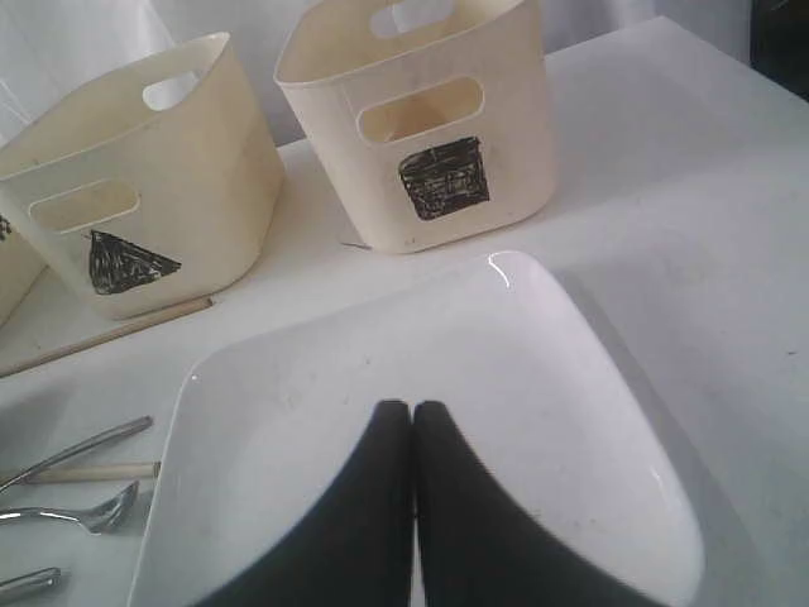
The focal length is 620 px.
Where does the large white plate seen at (506, 380) sit laterally compared with the fingertips?
Answer:
I need to move sideways to line up with the large white plate seen at (506, 380), and the move is 0.057 metres to the right.
The large white plate seen at (506, 380): how far in front of the fingers, along the direction the hand points?
Answer:
The approach depth from the fingertips to the large white plate seen at (506, 380) is about 0.198 metres.
